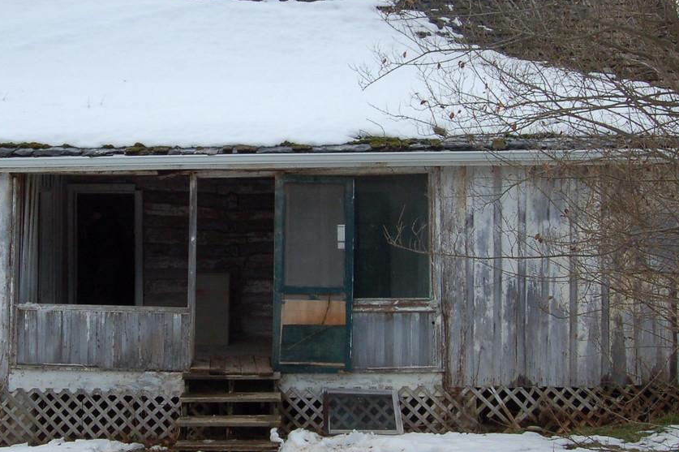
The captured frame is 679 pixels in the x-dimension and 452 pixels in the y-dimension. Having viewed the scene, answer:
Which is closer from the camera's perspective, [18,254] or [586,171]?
[586,171]

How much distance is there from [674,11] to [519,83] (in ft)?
2.94

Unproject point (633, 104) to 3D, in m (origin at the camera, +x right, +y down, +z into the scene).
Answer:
(1.53, -0.64, 5.01)

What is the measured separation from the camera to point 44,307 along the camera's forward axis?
395 inches

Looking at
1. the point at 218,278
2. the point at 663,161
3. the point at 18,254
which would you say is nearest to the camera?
the point at 663,161

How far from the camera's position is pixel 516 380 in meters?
10.4

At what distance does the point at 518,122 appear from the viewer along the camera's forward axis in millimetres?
5569

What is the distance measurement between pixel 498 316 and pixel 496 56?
3.04 m

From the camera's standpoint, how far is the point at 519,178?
33.8 ft

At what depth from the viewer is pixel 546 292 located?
10392 millimetres

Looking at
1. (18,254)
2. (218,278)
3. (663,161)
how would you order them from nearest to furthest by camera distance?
(663,161) → (18,254) → (218,278)

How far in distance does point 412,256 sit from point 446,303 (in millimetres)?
641

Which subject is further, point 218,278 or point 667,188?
point 218,278

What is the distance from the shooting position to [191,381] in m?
10.1

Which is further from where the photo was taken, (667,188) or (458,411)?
(458,411)

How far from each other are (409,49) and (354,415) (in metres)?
5.12

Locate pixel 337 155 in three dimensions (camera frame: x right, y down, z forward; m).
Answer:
(-0.03, -0.75, 9.68)

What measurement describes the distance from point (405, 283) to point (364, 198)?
1.08 m

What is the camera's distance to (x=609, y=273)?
5006 millimetres

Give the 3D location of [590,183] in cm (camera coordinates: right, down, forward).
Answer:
(139, -24, 529)

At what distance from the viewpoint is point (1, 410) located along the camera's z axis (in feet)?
32.6

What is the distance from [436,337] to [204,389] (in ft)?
8.72

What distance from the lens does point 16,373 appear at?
9.95 metres
